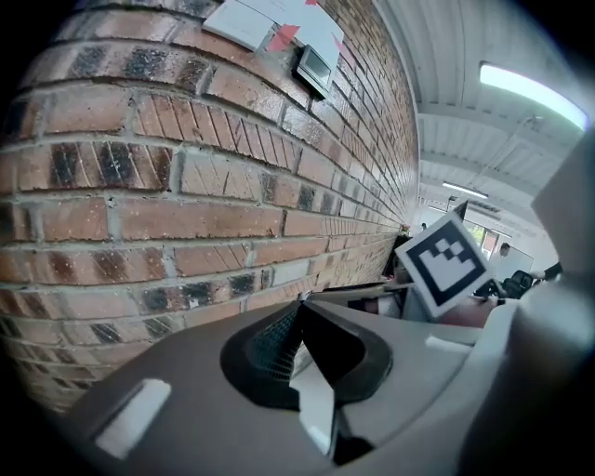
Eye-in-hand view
> Between the spot at 219,156 and the spot at 362,159, what's the distance (cm)?
42.0cm.
> Between the spot at 261,177 and the spot at 286,279, what's the distance (cm)?
23.8cm.
> Between the spot at 257,274 and the spot at 342,257, what's the distance (cm)?
37.4cm.
> Is the spot at 362,159 less than 80cm out from the lens?
Yes.
> From where this photo was taken, how far away is the spot at 219,156 (cm)?
15.1cm.
> Between the spot at 257,274 and the spot at 342,257, which is at greater depth?
The spot at 342,257.
> the spot at 261,177 or the spot at 286,279 nearer to camera
The spot at 261,177.
> Where along the depth axis is the spot at 198,322, counting from the camera (cm)?
19.9cm.
